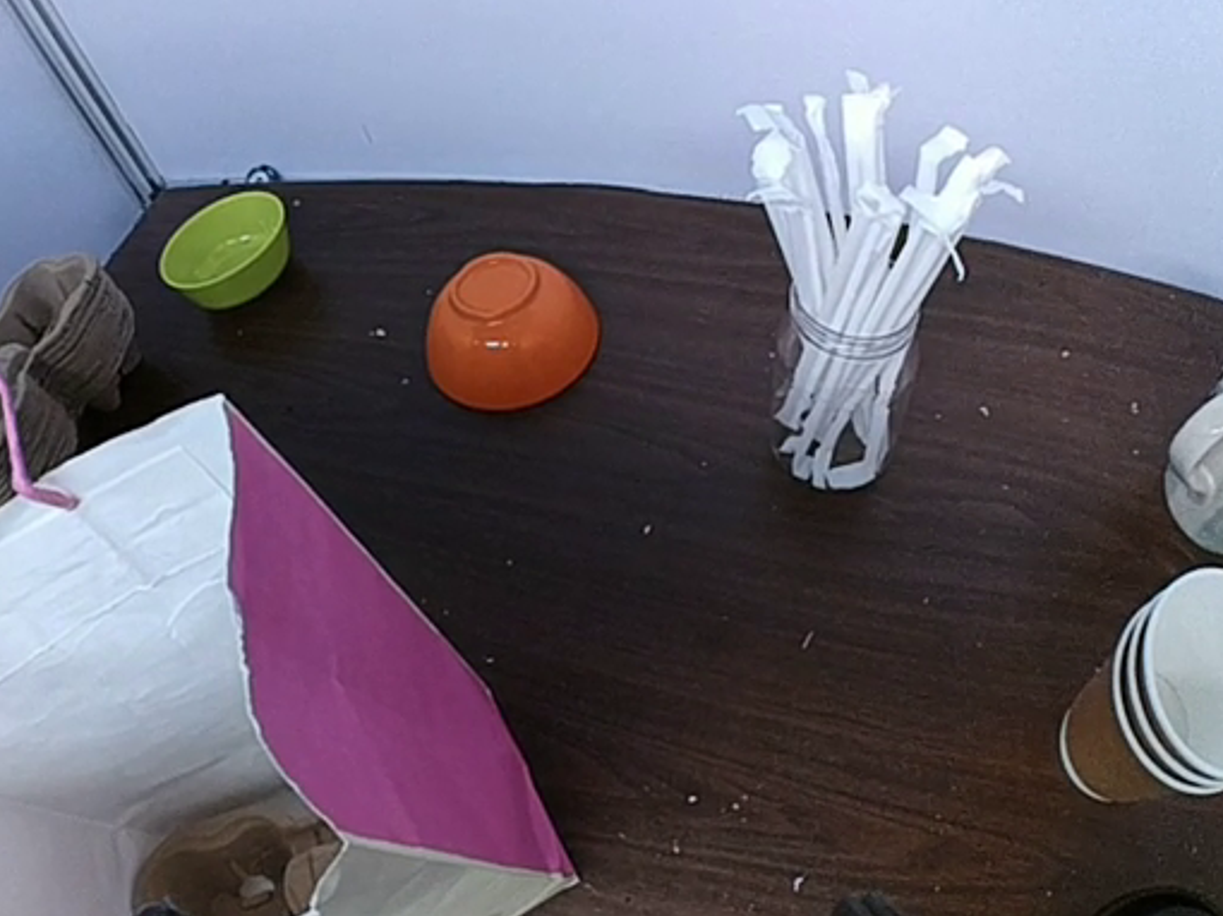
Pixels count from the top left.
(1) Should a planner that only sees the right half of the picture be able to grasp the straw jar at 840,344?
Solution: yes
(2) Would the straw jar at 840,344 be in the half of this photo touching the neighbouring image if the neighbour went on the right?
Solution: yes
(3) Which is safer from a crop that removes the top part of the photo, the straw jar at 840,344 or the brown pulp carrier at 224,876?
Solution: the brown pulp carrier
